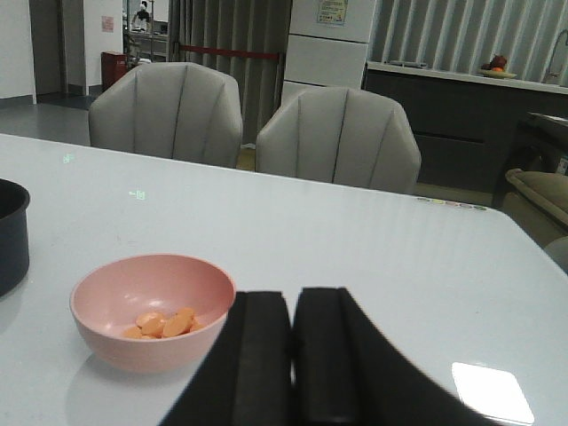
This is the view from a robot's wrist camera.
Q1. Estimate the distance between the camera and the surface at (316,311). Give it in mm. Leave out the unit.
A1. 106

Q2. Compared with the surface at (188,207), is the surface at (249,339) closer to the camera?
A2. yes

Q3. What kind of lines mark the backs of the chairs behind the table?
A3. Seams running up the backrests

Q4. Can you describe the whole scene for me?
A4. A white table fills most of the view, with a pink bowl holding orange-tan pieces on it and part of a dark round container at the left edge. Two light grey padded chairs stand on the far side, and the dark jaws of a gripper reach in from the bottom. Behind them are a tall pale cabinet or fridge and a dark counter with a plate of reddish items on top.

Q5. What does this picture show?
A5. It shows a gripper's dark jaws over a white table with a pink bowl of orange-tan pieces, with chairs and a kitchen-like area behind.

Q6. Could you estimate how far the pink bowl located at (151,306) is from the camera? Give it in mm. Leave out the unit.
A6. 421

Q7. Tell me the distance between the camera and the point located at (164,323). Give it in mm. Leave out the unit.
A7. 397

